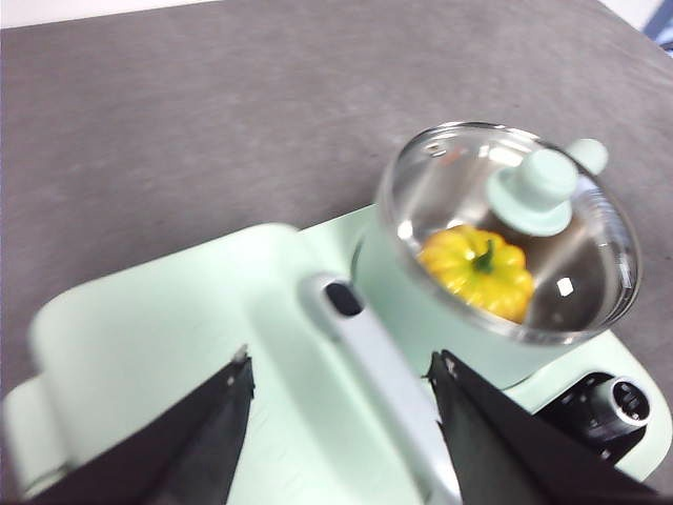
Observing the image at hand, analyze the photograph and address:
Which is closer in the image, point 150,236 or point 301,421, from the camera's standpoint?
point 301,421

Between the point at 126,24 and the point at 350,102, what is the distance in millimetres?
260

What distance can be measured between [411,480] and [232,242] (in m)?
0.17

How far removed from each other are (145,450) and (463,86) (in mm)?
601

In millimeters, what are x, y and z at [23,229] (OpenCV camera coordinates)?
(-248, -18, 371)

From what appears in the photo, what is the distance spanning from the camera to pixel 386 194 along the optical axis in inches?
10.83

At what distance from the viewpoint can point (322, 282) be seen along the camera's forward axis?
25.3 cm

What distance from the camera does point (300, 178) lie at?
46.1cm

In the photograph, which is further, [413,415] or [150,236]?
[150,236]

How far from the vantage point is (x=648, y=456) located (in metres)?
0.31

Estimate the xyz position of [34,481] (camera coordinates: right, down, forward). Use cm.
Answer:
(-14.5, 10.7, 22.3)

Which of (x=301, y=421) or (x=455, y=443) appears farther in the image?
(x=301, y=421)

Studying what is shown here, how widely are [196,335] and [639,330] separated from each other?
1.314 feet

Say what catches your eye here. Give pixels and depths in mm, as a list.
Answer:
- griddle cover [159, 347]: 256 mm

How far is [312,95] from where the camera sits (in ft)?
1.74

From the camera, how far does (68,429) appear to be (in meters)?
0.23

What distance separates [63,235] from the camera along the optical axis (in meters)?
0.38

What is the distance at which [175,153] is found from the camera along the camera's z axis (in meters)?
0.45
